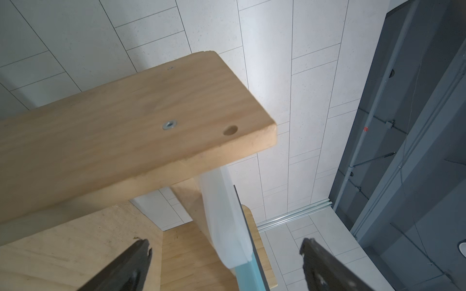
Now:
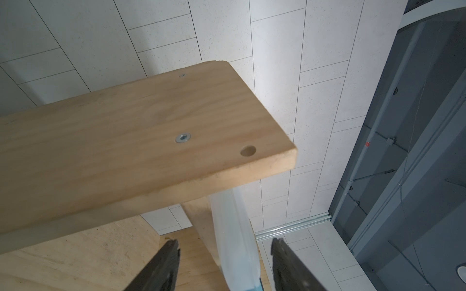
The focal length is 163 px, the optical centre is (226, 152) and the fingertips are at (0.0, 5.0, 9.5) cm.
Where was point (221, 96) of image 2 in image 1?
[208, 84]
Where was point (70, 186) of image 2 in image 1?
[64, 177]
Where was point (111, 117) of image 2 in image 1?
[102, 112]
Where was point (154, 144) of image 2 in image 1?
[142, 133]
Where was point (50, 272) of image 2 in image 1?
[56, 269]
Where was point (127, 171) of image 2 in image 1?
[117, 159]
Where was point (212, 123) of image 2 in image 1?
[197, 109]
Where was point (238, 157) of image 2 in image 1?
[220, 137]
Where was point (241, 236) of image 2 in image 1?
[231, 216]
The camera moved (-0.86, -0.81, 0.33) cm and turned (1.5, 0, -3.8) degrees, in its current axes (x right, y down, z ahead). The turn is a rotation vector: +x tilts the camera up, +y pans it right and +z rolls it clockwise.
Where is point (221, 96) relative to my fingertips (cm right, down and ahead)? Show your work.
Same point in image 1: (208, 84)
Lens distortion: small
Corrected for the turn = (208, 84) rotated by (-1.5, 0, 3.8) degrees = (213, 88)
Shift in x = 213 - 221 = -8 px, too small to triangulate
Depth by eye ~ 14.2 cm
Right of the camera ~ -0.4 cm
Down from the camera ~ -4.6 cm
Offset = (right, down, depth) - fingertips = (-0.4, -4.6, 14.2) - (0.0, 5.0, 9.5) = (-0.4, -9.6, 4.7) cm
If I closed now, would that point be between the fingertips? no
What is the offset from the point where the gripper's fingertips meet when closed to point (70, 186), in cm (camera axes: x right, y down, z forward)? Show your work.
Same point in image 1: (64, 177)
Lens distortion: small
Corrected for the turn = (64, 177) rotated by (-1.5, 0, 3.8) degrees = (62, 171)
Shift in y = 171 - 186 = -15 px
Pixels from centre = 171 - 152 = 19 px
Depth = (focal length * move down - pixels from centre * move ahead) / shift = (163 * (-0.81) - 19 * 0.33) / (-15) = (-132.03 - 6.27) / (-15) = -138.3 / (-15) = 9.2 cm
Right of the camera = (x - centre x) * depth / focal length = (70 - 226) * 9.2 / 163 = -8.8 cm
Down from the camera = (y - centre y) * depth / focal length = (186 - 152) * 9.2 / 163 = 1.9 cm
Offset = (right, down, depth) - fingertips = (-8.8, 1.9, 9.2) - (0.0, 5.0, 9.5) = (-8.8, -3.1, -0.3) cm
If I closed now, would that point be between the fingertips? no
